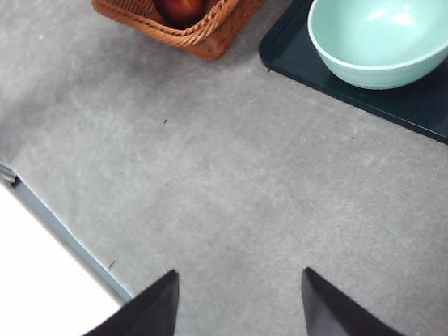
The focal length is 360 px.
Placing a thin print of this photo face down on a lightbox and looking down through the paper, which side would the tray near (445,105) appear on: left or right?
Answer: left
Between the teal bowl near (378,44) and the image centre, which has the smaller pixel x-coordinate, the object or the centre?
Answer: the centre
